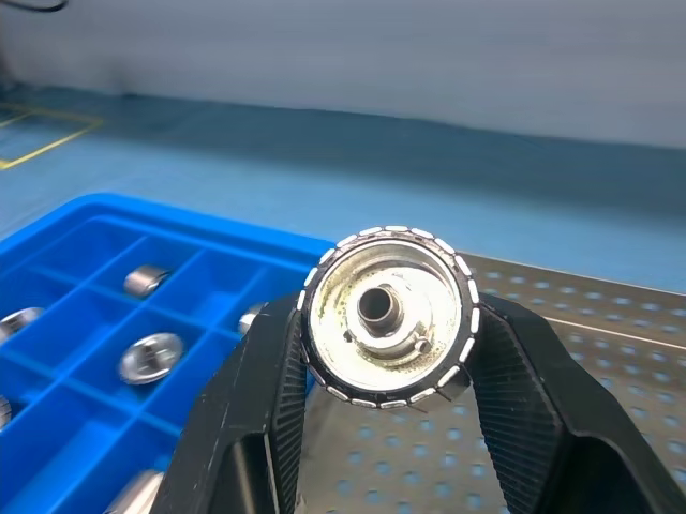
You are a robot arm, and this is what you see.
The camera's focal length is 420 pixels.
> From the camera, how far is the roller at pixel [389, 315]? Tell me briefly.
It's 81mm away.
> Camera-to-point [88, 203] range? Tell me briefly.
The camera is 309mm from point [88, 203].
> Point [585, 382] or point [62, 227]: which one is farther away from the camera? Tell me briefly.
Point [62, 227], I'd say.
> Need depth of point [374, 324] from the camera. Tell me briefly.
Maybe 83mm.
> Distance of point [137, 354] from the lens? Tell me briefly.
240mm, roughly.
